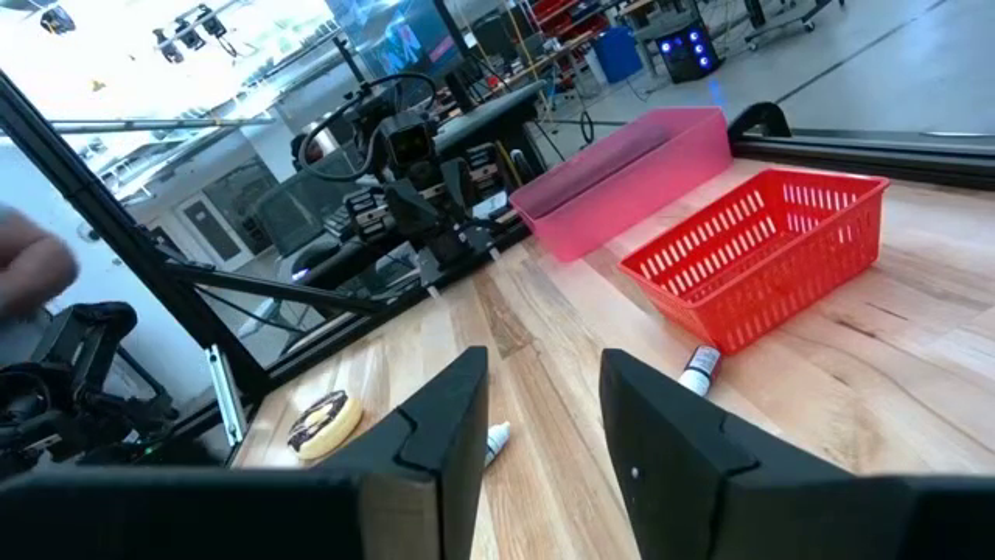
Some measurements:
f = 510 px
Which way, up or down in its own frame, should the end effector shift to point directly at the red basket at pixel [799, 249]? Down.
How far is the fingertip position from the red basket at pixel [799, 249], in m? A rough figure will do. About 0.28 m.
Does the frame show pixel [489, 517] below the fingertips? Yes.
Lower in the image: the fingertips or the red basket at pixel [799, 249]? The fingertips.
